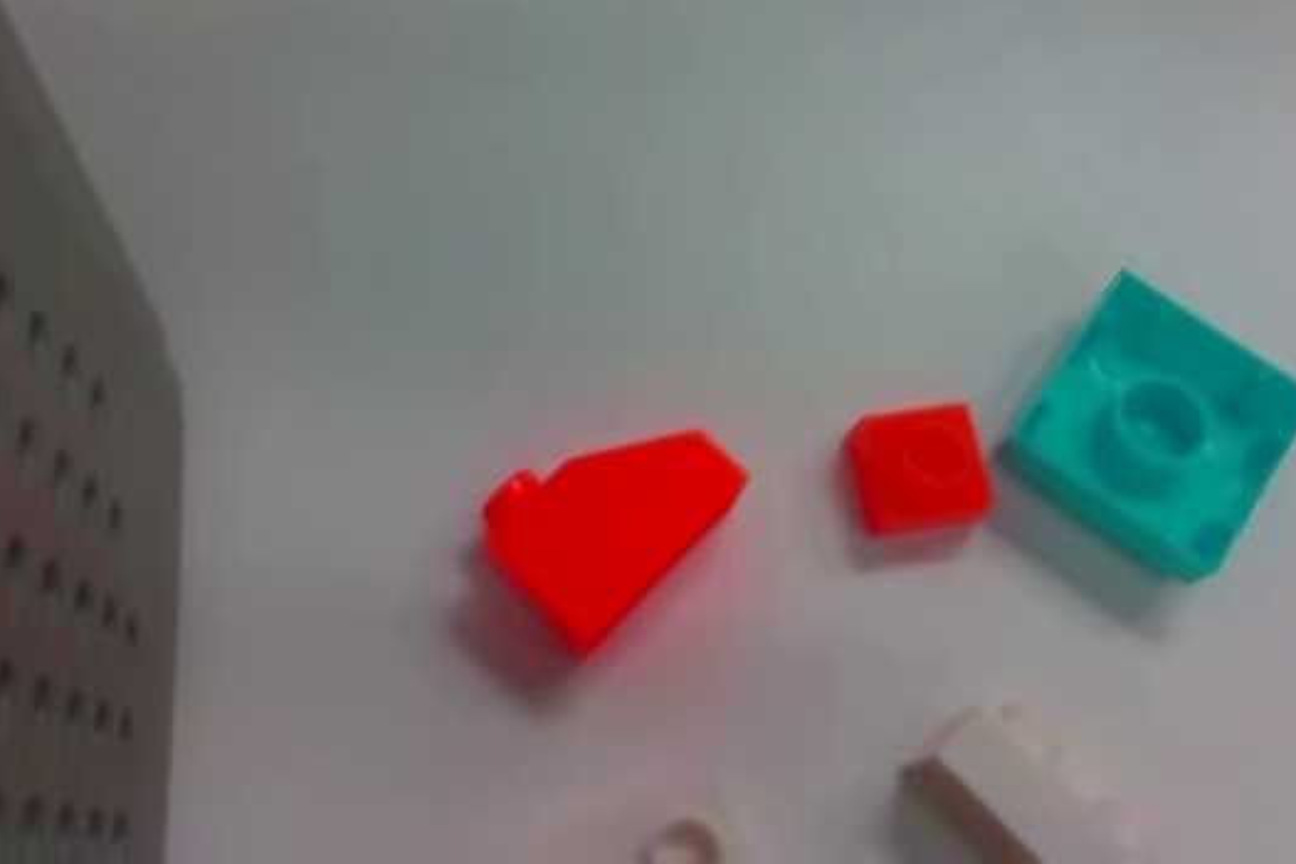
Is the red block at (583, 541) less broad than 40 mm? yes
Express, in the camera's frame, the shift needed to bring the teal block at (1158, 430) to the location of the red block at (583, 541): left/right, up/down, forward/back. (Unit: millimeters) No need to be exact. 82 to the left, 13 down, 19 back
